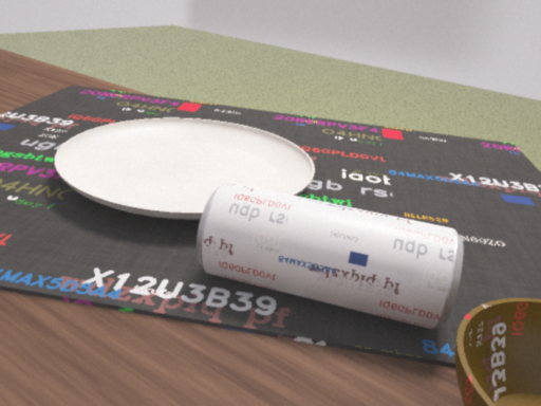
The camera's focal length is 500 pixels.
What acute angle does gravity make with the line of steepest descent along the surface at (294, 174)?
about 67°
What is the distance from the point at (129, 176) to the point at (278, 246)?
about 186 mm
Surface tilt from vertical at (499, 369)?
about 35°
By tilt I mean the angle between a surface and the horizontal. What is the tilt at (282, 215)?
about 28°
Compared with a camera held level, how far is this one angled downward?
about 26°
